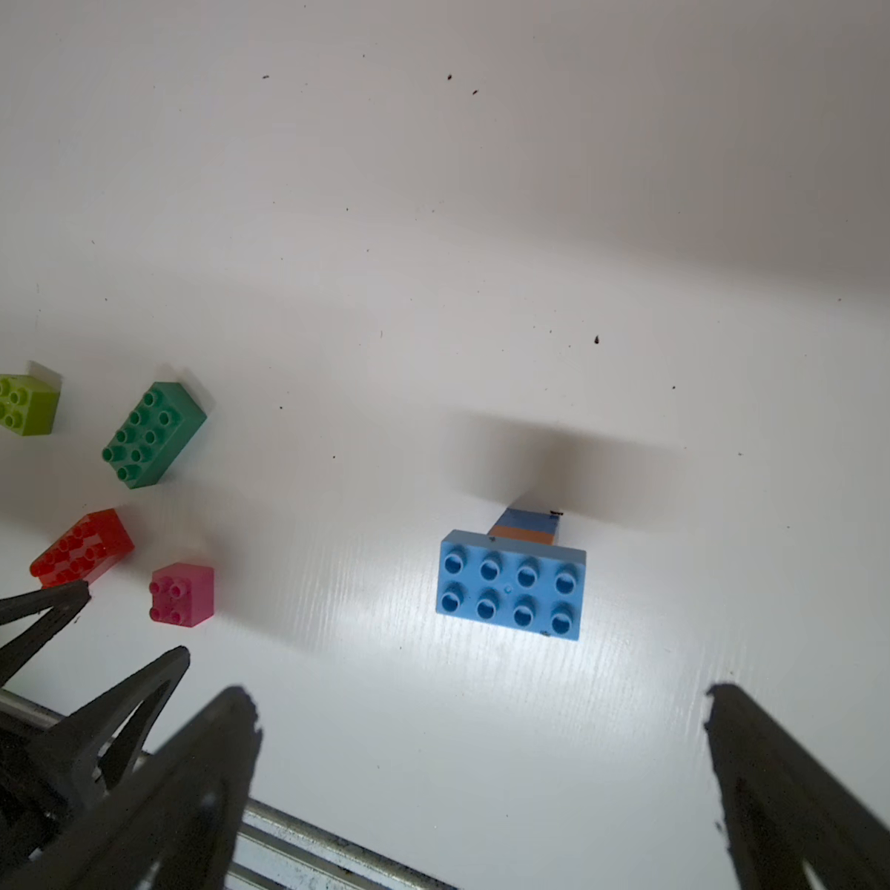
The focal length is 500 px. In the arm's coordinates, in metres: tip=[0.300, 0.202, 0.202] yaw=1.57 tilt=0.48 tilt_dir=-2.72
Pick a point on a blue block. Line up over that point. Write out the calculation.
Blue block: pixel (509, 582)
Going straight down, the gripper lands at: (529, 558)
Gap right in the picture: about -0.009 m
Gap up in the picture: about -0.011 m
Picture right, in the arm's axes = (cos(yaw), sin(yaw)) = (cos(1.57), sin(1.57)) = (0.001, 1.000)
Picture up, in the arm's axes = (-sin(yaw), cos(yaw)) = (-1.000, 0.001)
Move = gap right * picture right + gap up * picture up = -0.009 * (0.001, 1.000) + (-0.011) * (-1.000, 0.001) = (0.011, -0.009) m
Goal = tip + move = (0.300, 0.202) + (0.011, -0.009) = (0.311, 0.193) m
Length of the move = sqrt(0.011^2 + (-0.009)^2) = 0.014 m
Lined up already (within 0.02 m)? 0.014 < 0.02, so yes
